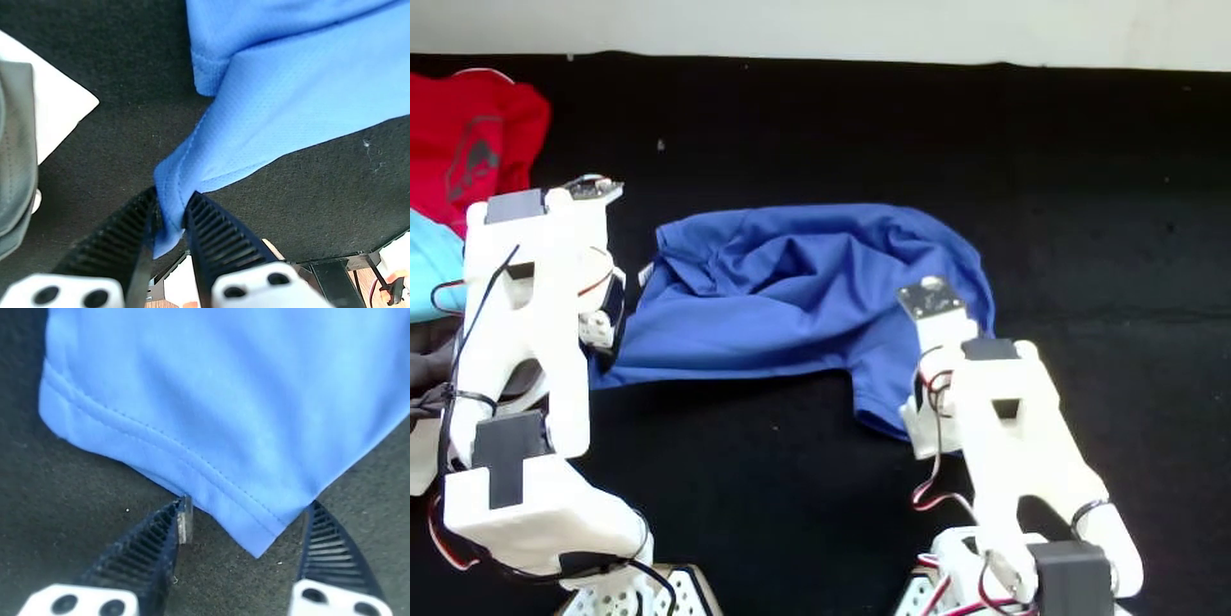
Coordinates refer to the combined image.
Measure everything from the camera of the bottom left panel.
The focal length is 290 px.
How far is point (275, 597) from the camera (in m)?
0.163
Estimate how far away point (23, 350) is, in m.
0.112
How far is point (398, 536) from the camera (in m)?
0.142
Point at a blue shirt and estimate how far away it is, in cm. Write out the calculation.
Pixel: (225, 392)
Edges: (54, 432), (389, 432)
Size in the image = 389 - 54 = 335 px
True size ≈ 13.0 cm
Depth = focal length · true size / size in the image = 290 · 13.0 / 335 = 11.3 cm
